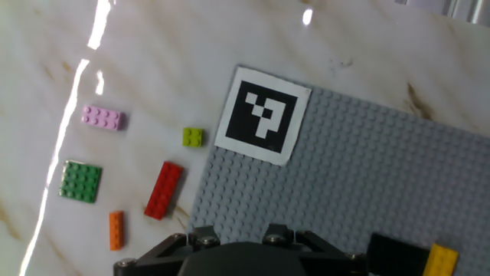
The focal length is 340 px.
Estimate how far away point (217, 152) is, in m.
0.300
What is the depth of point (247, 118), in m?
0.297
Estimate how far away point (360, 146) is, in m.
0.292
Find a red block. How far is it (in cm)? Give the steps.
Pixel: (164, 188)
Endpoints: (152, 217), (173, 164)
Apparent size = √((173 − 152)² + (217 − 164)²) = 57 px
Physical size ≈ 4.8 cm
Depth = focal length × physical size / apparent size = 340 × 4.8 / 57 = 28.6 cm
